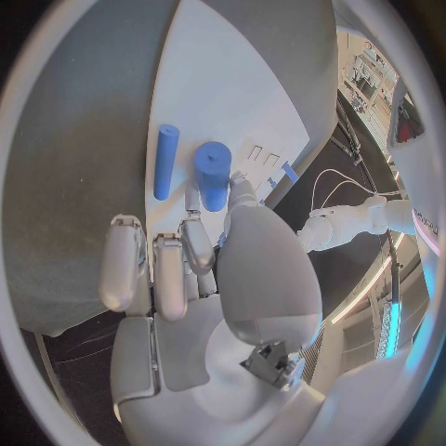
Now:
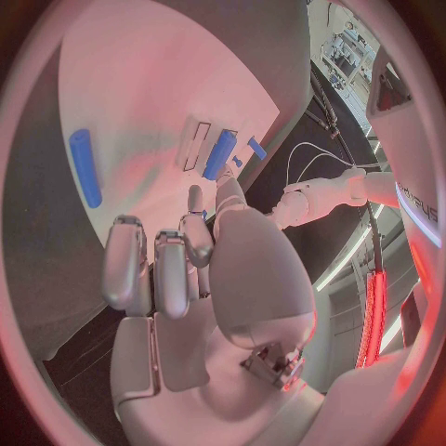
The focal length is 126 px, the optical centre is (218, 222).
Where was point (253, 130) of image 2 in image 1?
[288, 155]
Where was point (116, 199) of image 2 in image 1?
[175, 196]
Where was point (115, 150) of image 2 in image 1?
[189, 152]
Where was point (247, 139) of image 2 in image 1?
[282, 163]
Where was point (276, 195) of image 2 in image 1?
[302, 219]
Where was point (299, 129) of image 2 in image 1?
[325, 156]
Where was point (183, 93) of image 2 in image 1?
[247, 118]
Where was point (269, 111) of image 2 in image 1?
[302, 139]
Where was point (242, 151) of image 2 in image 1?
[277, 174]
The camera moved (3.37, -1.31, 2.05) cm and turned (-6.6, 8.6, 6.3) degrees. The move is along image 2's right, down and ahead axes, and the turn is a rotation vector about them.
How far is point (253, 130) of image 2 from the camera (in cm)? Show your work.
In image 1: (288, 155)
Lens distortion: too large to triangulate
Depth ≈ 23.5 cm
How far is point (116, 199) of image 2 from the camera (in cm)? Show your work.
In image 1: (175, 196)
Lens distortion: too large to triangulate
Depth ≈ 10.4 cm
